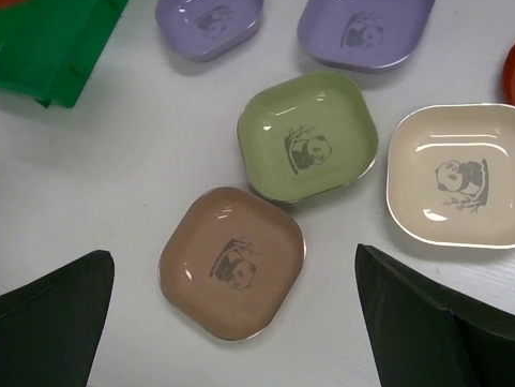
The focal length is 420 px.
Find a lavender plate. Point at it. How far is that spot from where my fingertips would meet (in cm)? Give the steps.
Where the fingertips would meet: pixel (233, 257), depth ≈ 14.9 cm
Lavender plate: pixel (366, 14), depth ≈ 51.7 cm
Ahead = object depth - fingertip depth = 51.7 - 14.9 = 36.8 cm
Right of the fingertips ≈ 15.1 cm
Down from the fingertips ≈ -25.0 cm
Straight-line distance = √(ahead² + right² + down²) = √(36.8² + 15.1² + (-25.0)²) = 47.0 cm
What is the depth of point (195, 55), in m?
0.56
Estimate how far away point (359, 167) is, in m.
0.45
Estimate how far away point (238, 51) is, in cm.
56.1
